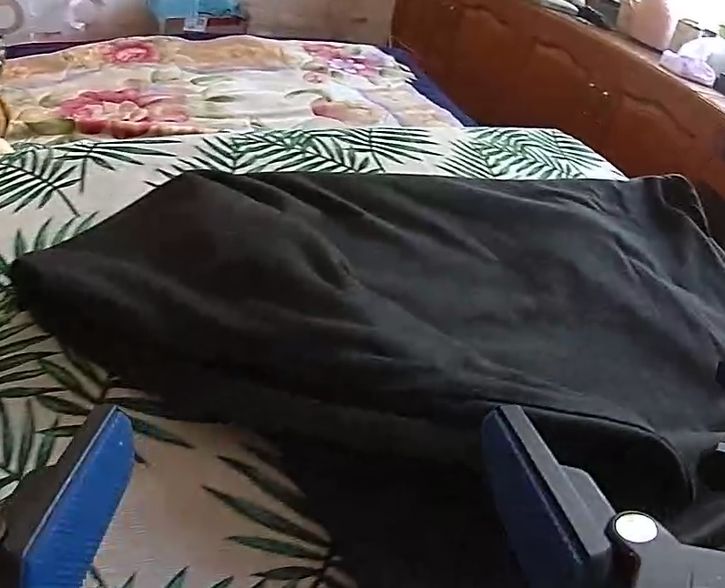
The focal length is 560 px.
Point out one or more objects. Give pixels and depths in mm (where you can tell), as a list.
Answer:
- black garment [393,300]
- wooden sideboard [639,91]: 1287 mm

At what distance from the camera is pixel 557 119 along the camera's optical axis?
1.54m

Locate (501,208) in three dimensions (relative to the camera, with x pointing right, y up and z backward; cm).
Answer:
(8.8, 5.3, -34.6)

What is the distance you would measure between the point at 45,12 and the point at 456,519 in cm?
199.0

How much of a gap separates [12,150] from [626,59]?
1.47 metres

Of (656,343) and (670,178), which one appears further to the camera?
(670,178)

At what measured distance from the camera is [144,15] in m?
1.69

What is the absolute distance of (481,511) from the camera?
0.617 feet

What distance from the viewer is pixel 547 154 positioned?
47.0cm

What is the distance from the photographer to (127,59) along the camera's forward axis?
3.685 ft

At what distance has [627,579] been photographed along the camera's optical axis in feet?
0.22

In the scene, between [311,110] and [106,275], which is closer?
[106,275]

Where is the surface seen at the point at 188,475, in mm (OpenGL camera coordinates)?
(-60, -64, -182)

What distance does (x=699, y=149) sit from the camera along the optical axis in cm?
117.5

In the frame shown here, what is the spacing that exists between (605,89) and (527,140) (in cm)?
112.4

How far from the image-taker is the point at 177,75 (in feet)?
3.65

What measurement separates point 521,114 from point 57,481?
1.78 metres

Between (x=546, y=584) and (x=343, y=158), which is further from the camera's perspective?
(x=343, y=158)
